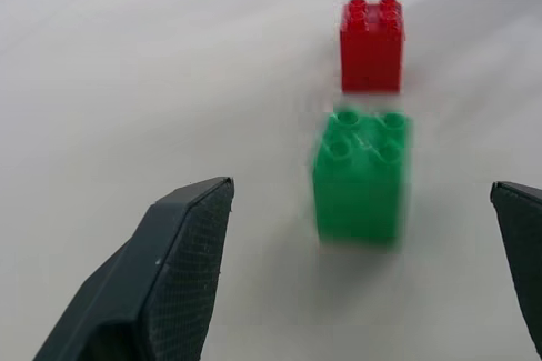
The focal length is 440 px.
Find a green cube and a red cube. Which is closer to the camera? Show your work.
Green cube: pixel (361, 178), depth ≈ 14.4 cm
Red cube: pixel (372, 44), depth ≈ 22.6 cm
Depths: 14.4 < 22.6
Closer: green cube
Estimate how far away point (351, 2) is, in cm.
24.3
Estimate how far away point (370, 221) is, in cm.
15.7
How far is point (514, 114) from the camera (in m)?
0.220
